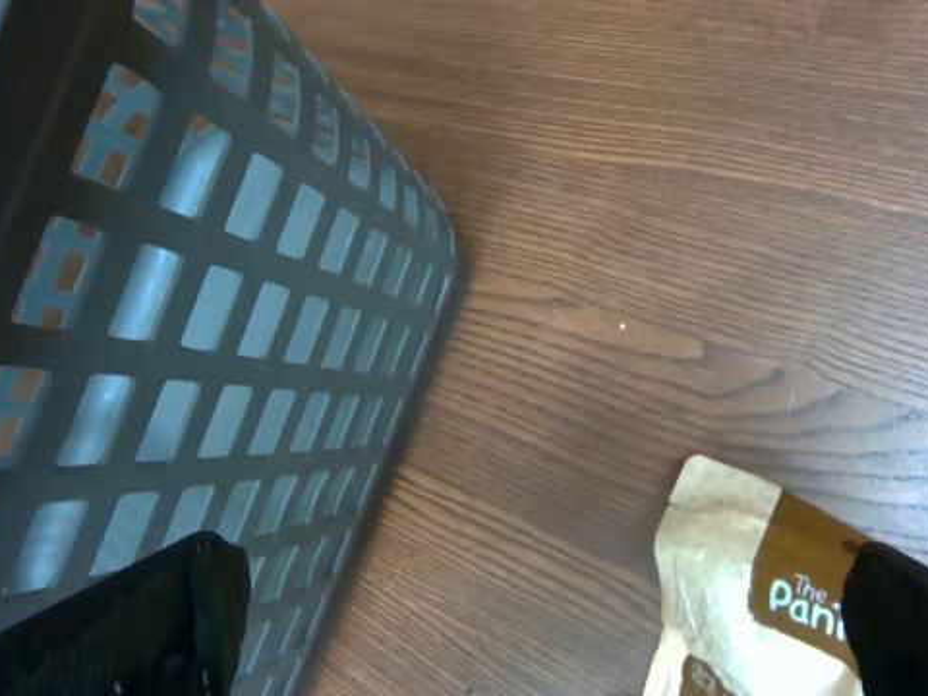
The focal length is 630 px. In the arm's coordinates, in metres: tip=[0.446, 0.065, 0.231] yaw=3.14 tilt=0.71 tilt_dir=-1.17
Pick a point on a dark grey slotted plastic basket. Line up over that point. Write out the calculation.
Dark grey slotted plastic basket: pixel (196, 273)
Spot straight below the gripper: (680, 501)
Gap right in the picture ≈ -0.113 m
Gap up in the picture ≈ 0.069 m
Picture right, in the arm's axes = (cos(yaw), sin(yaw)) = (cos(3.14), sin(3.14)) = (-1.000, 0.002)
Picture up, in the arm's axes = (-sin(yaw), cos(yaw)) = (-0.002, -1.000)
Move = gap right · picture right + gap up · picture up = -0.113 · (-1.000, 0.002) + 0.069 · (-0.002, -1.000) = (0.113, -0.069) m
Goal = tip + move = (0.446, 0.065) + (0.113, -0.069) = (0.559, -0.004) m
Length of the move = √(0.113² + (-0.069)²) = 0.132 m
Lined up to begin with (within 0.02 m)? 0.132 ≥ 0.02, so no
